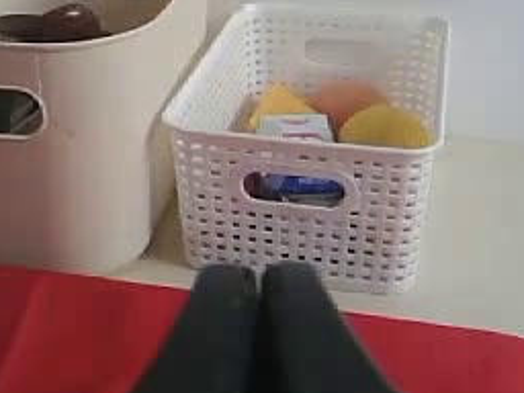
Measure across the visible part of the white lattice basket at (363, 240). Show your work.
True size ≈ 13.3 cm
Opposite edges: (173, 130), (433, 158)
Apparent size = √((433 − 173)² + (158 − 130)²) = 262 px
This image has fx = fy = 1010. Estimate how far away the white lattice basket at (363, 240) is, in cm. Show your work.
Distance = focal length × true size ÷ apparent size = 1010 × 13.3 ÷ 262 = 51.3 cm
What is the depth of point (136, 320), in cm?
49.0
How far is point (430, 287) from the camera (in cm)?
54.0
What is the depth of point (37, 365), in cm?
46.4
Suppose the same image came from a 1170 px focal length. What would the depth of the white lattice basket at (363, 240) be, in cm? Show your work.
Distance = focal length × true size ÷ apparent size = 1170 × 13.3 ÷ 262 = 59.4 cm
